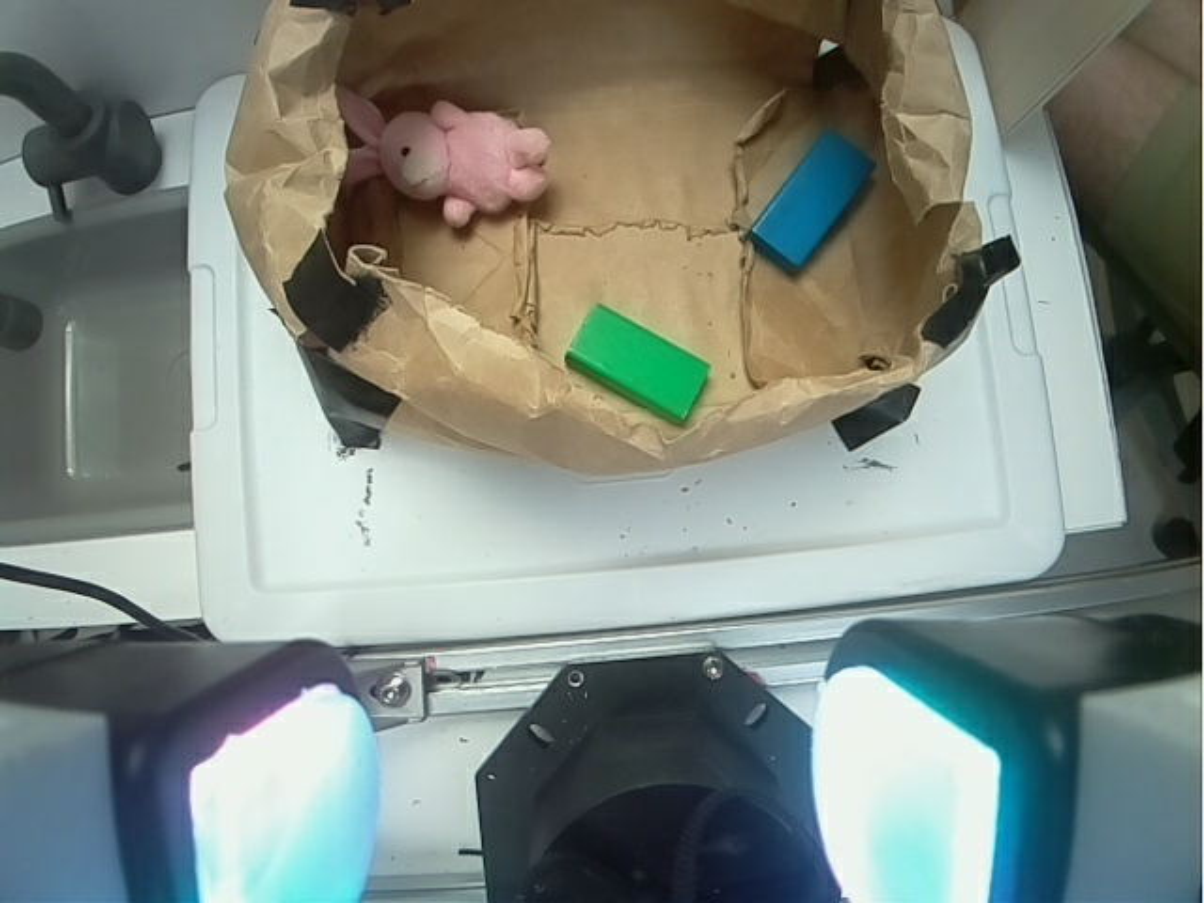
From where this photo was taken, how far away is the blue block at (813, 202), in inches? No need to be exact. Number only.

11

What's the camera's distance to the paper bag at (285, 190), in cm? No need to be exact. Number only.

19

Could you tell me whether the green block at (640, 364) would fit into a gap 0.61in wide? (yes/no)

No

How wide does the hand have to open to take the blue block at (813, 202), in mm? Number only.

29

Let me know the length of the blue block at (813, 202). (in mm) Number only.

66

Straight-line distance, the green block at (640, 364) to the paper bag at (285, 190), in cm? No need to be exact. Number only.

16

